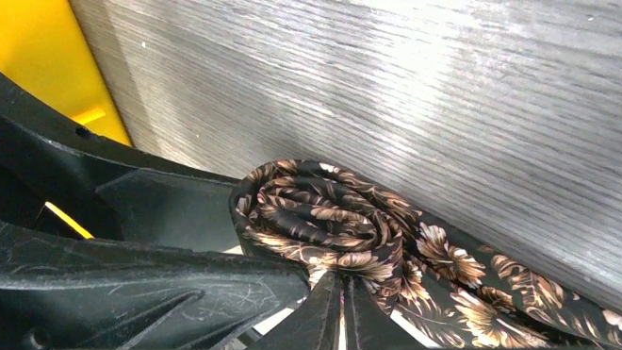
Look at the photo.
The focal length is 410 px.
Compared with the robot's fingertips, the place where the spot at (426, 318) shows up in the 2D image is lower.
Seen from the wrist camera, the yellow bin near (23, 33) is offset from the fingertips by 15 centimetres to the left.
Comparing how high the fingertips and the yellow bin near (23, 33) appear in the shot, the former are lower.
